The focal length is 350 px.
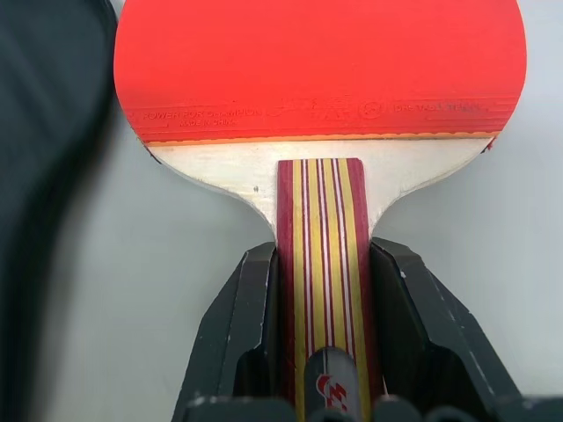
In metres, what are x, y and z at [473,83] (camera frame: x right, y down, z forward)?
(0.064, -0.042, 0.111)

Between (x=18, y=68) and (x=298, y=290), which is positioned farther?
(x=18, y=68)

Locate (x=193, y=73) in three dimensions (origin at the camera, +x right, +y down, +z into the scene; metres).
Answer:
(-0.028, -0.046, 0.115)

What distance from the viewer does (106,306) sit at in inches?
4.38

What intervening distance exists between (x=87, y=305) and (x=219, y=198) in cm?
5.6

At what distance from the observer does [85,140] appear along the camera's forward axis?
0.133 meters

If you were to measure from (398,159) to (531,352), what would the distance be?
0.229 feet

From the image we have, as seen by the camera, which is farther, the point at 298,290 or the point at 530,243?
the point at 530,243

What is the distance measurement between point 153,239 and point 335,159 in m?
0.068

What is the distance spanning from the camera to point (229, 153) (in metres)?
0.109

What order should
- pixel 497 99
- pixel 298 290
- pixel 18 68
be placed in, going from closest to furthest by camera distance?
pixel 298 290 → pixel 497 99 → pixel 18 68

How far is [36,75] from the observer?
0.480ft

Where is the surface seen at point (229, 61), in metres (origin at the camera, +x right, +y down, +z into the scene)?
(-0.016, -0.050, 0.116)

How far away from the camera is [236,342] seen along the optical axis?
0.198 feet

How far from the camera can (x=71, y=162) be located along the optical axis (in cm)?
12.9

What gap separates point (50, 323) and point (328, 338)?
90 mm

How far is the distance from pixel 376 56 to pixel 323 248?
0.070 metres

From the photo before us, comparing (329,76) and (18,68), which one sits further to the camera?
(18,68)

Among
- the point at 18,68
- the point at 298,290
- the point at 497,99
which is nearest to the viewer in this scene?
the point at 298,290

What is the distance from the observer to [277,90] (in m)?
0.114

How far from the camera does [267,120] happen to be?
11.2 cm

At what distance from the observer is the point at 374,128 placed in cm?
10.9

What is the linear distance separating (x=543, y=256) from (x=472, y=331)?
0.075 metres
